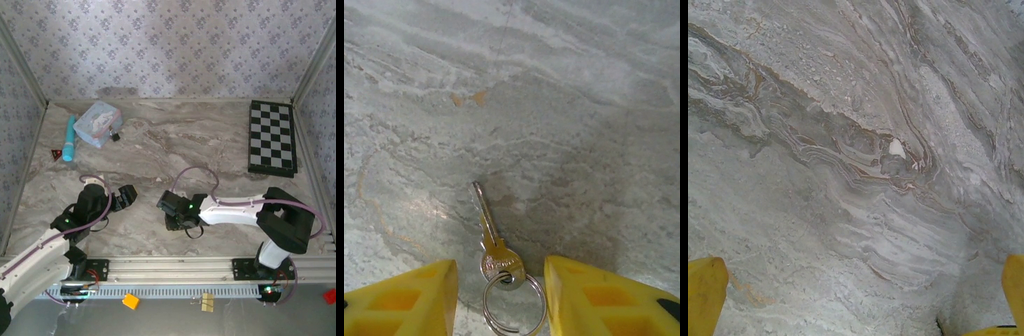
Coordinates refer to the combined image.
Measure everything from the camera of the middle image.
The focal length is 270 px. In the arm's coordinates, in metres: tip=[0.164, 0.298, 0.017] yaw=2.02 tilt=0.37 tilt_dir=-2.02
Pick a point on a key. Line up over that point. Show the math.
Key: pixel (489, 234)
Where the gripper would land: (501, 271)
Offset right in the image ≈ -0.005 m
Offset up in the image ≈ 0.012 m
Image right, in the arm's axes = (cos(yaw), sin(yaw)) = (cos(2.02), sin(2.02)) = (-0.434, 0.901)
Image up, in the arm's axes = (-sin(yaw), cos(yaw)) = (-0.901, -0.434)
Move = offset right × image right + offset up × image up = -0.005 × (-0.434, 0.901) + 0.012 × (-0.901, -0.434) = (-0.009, -0.010) m
New position = tip + move = (0.164, 0.298) + (-0.009, -0.010) = (0.155, 0.288) m
Distance to move = √((-0.009)² + (-0.010)²) = 0.013 m
Lined up before moving (within 0.02 m)? 0.013 < 0.02, so yes
